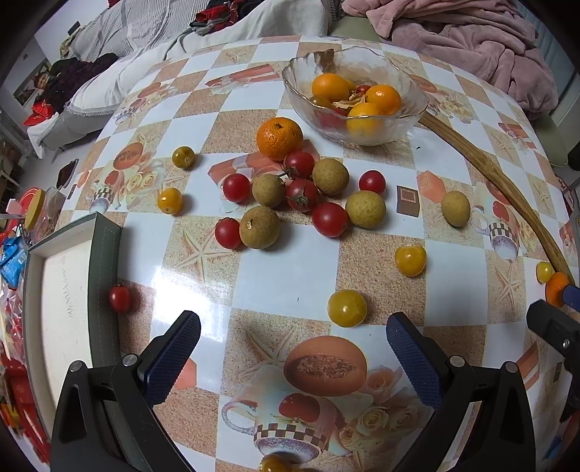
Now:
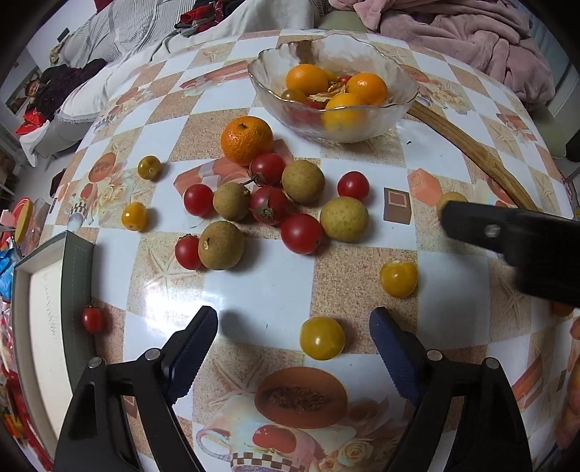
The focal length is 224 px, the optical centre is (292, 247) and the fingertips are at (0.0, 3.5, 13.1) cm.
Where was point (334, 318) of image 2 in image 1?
[357, 291]
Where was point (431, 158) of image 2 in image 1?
[437, 162]
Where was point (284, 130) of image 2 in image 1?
[311, 131]
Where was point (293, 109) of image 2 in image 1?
[324, 114]
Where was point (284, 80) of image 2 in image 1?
[310, 86]
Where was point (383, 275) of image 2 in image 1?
[398, 257]
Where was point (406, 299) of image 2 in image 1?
[416, 278]
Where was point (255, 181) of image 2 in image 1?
[288, 174]
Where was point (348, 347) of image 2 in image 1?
[368, 318]
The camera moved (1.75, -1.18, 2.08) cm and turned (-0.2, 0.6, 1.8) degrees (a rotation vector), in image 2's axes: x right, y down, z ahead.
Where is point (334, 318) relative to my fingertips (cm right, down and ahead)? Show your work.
Match in image 1: (357, 291)
Lens distortion: small
With the camera's turn undone = (357, 291) rotated by (0.2, -0.6, -1.8) degrees = (356, 288)
Parallax in y = 288 - 318 = -30 px
Pixels from centre = 288 - 247 = 41 px
Depth = (focal length * move down - pixels from centre * move ahead) / parallax = (224 * (-1.18) - 41 * 2.08) / (-30) = (-264.32 - 85.28) / (-30) = -349.6 / (-30) = 11.7 cm
Right of the camera ~ 2.3 cm
Down from the camera ~ 3.8 cm
From the fingertips = (right, down, depth) - fingertips = (2.3, 3.8, 11.7) - (0.0, 3.5, 13.1) = (2.3, 0.3, -1.4) cm
Would the fingertips close on that exact spot? maybe
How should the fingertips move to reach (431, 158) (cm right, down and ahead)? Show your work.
Match in image 1: (437, 162)
Lens distortion: too large to triangulate
Depth by eye ~ 14.6 cm
Right of the camera ~ 11.4 cm
Down from the camera ~ -7.3 cm
From the fingertips = (right, down, depth) - fingertips = (11.4, -7.3, 14.6) - (0.0, 3.5, 13.1) = (11.4, -10.8, 1.5) cm
Would the fingertips close on that exact spot? no
